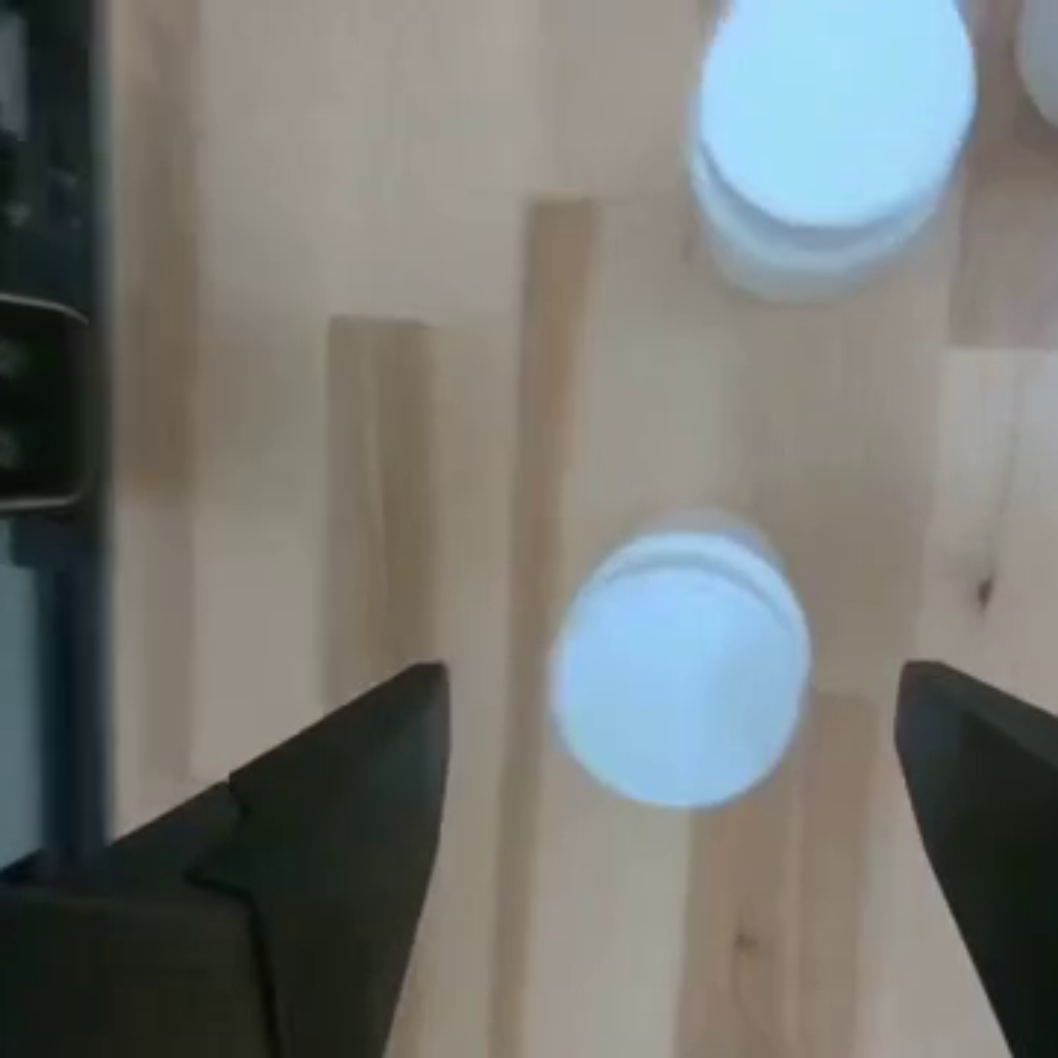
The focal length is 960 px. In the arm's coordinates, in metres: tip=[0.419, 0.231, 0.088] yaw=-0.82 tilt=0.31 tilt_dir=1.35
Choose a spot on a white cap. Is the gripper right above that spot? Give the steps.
White cap: at (683, 648)
Where the gripper would land: (695, 648)
Error right in the picture ≈ -0.001 m
Error up in the picture ≈ 0.000 m
Picture right, in the arm's axes = (cos(yaw), sin(yaw)) = (cos(-0.82), sin(-0.82)) = (0.682, -0.731)
Picture up, in the arm's axes = (-sin(yaw), cos(yaw)) = (0.731, 0.682)
Move = error right * picture right + error up * picture up = -0.001 * (0.682, -0.731) + 0.000 * (0.731, 0.682) = (-0.001, 0.001) m
New position = tip + move = (0.419, 0.231) + (-0.001, 0.001) = (0.418, 0.232) m
Length of the move = sqrt((-0.001)^2 + 0.001^2) = 0.001 m
Lined up (within 0.02 m)? 0.001 < 0.02, so yes
